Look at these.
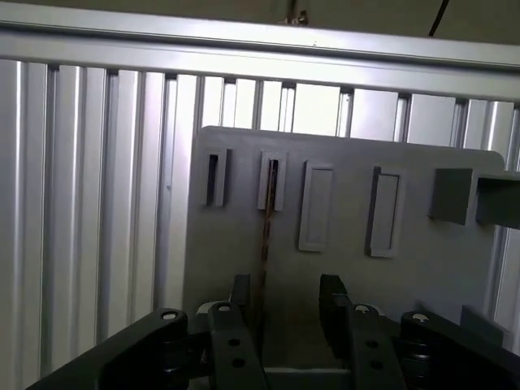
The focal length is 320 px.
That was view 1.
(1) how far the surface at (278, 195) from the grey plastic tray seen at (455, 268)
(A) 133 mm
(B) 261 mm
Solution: A
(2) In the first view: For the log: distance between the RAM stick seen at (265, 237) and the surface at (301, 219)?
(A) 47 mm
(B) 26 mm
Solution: B
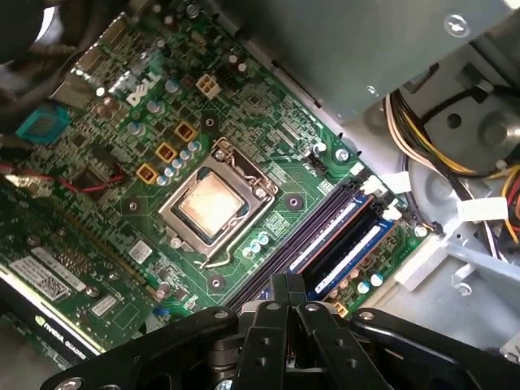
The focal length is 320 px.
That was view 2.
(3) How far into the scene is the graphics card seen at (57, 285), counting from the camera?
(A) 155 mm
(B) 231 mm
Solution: A
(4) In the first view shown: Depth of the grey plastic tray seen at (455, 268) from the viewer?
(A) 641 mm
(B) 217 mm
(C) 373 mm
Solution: B
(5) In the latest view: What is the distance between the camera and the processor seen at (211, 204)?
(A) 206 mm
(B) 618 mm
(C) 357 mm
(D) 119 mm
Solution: A
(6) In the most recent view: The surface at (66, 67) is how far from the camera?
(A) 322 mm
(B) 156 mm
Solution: B
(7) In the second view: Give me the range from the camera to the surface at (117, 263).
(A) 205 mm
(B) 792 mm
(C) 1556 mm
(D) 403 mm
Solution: A
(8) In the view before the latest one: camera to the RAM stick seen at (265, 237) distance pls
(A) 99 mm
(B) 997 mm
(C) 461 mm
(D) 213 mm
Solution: D
